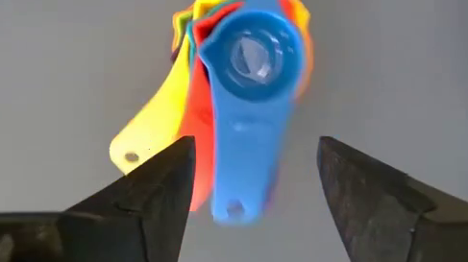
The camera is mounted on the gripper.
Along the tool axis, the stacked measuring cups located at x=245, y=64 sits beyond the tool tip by 7.7 centimeters.
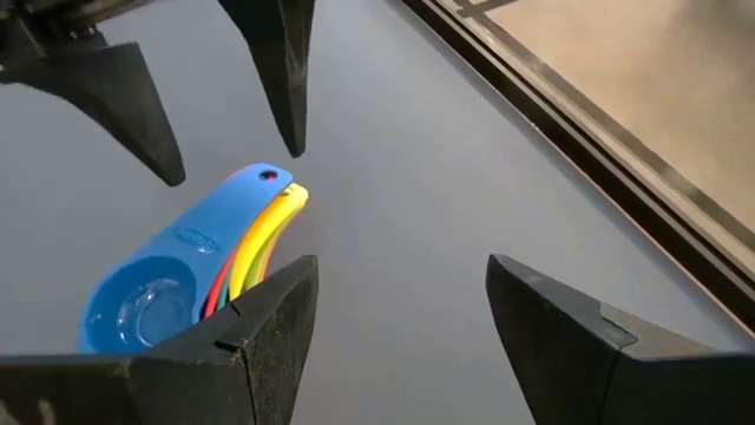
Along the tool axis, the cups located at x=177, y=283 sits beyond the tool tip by 5.6 centimeters.
